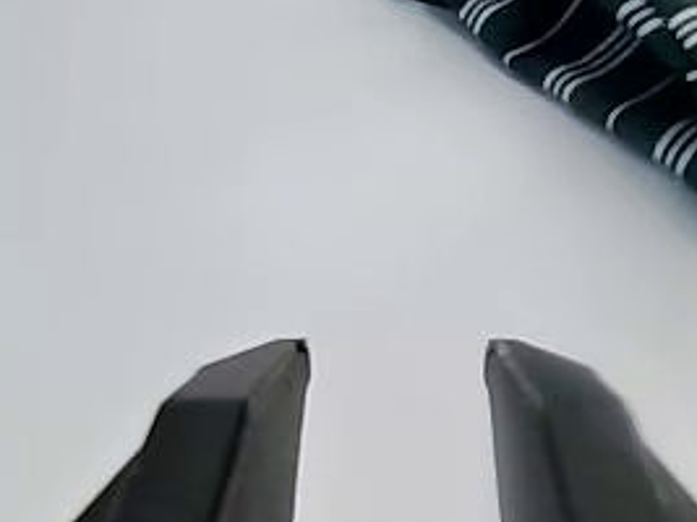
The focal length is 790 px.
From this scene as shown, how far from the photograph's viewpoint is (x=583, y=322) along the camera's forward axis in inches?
6.67

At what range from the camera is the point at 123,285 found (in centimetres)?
17.7

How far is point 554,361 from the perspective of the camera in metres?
0.08

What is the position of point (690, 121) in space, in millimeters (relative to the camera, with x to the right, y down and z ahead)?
(85, -35, 195)

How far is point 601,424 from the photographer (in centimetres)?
7.2

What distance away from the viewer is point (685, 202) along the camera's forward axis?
190 mm

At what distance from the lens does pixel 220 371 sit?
84 millimetres

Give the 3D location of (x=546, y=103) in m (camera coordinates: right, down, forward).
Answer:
(0.054, -0.042, 0.212)

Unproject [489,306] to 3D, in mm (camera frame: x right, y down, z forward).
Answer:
(31, 10, 172)

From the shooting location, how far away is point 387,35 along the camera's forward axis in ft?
0.76

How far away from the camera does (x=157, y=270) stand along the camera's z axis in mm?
179

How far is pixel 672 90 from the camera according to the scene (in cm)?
20.1

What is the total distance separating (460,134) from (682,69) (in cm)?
5.7
